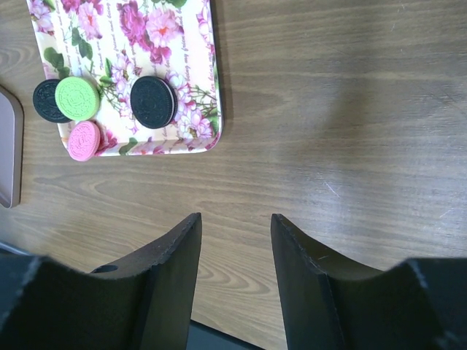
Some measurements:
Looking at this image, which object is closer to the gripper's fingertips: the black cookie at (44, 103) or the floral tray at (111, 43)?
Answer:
The floral tray.
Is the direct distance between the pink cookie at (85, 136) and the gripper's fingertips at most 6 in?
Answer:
Nope.
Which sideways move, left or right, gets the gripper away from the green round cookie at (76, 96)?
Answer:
Right.
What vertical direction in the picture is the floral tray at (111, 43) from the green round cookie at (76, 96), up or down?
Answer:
Up.
